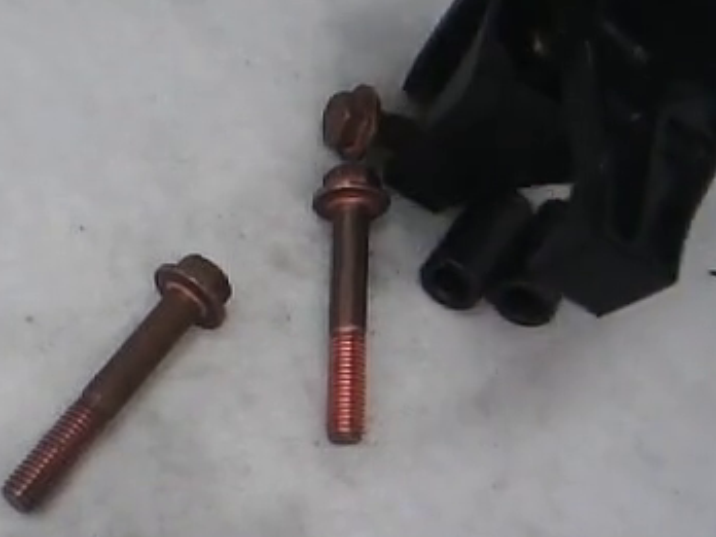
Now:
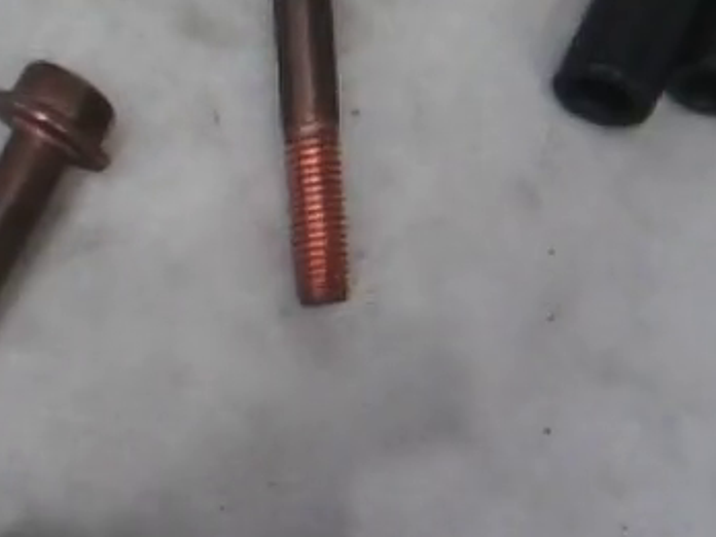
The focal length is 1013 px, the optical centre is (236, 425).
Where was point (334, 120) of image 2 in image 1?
[363, 329]
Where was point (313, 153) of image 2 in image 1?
[348, 344]
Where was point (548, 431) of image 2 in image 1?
out of view
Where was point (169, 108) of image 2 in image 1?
[259, 306]
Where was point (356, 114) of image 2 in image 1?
[374, 333]
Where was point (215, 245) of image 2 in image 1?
[277, 392]
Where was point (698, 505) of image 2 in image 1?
out of view
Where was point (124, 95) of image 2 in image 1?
[233, 293]
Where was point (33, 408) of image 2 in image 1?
[146, 468]
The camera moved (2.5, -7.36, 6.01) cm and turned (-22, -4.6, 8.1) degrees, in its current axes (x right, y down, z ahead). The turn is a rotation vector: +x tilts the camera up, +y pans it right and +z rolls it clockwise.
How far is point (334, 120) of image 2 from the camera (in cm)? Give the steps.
In image 1: (363, 329)
Lens distortion: small
With the camera's turn undone = (363, 329) rotated by (22, 4.6, -8.1) degrees = (422, -131)
Disparity in y = -131 - 120 = -251 px
Pixels from centre = -131 - 425 = -556 px
Depth = (focal length · move down - pixels from centre · move ahead) / disparity = (1013 · (-7.36) - (-556) · 6.01) / (-251) = (-7455.68 - (-3341.56)) / (-251) = -4114.12 / (-251) = 16.4 cm
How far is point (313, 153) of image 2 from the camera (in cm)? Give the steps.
In image 1: (348, 344)
Lens distortion: small
With the camera's turn undone = (348, 344) rotated by (22, 4.6, -8.1) degrees = (406, -109)
Disparity in y = -109 - 153 = -262 px
Pixels from centre = -109 - 425 = -534 px
Depth = (focal length · move down - pixels from centre · move ahead) / disparity = (1013 · (-7.36) - (-534) · 6.01) / (-262) = (-7455.68 - (-3209.34)) / (-262) = -4246.34 / (-262) = 16.2 cm
